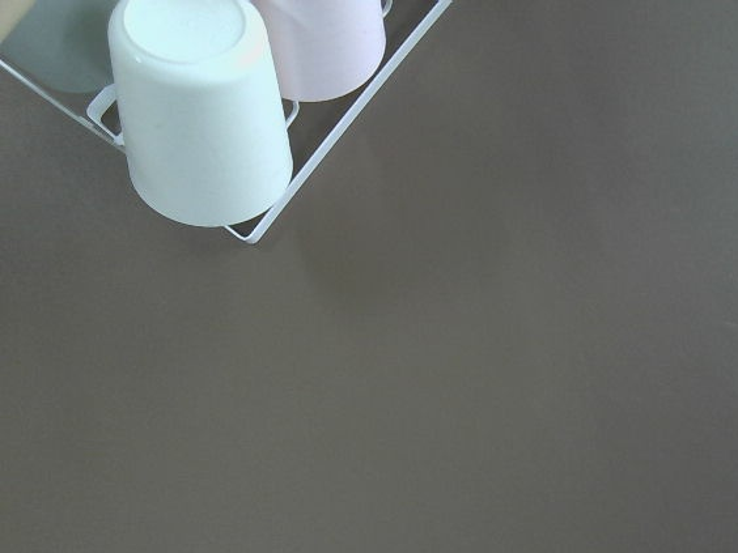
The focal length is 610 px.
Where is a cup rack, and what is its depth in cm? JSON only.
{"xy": [318, 124], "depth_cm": 38.3}
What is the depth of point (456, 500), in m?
0.366
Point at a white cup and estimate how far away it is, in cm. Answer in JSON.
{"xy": [207, 150], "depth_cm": 24.4}
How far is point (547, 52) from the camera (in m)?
0.386
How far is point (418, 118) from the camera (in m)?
0.383
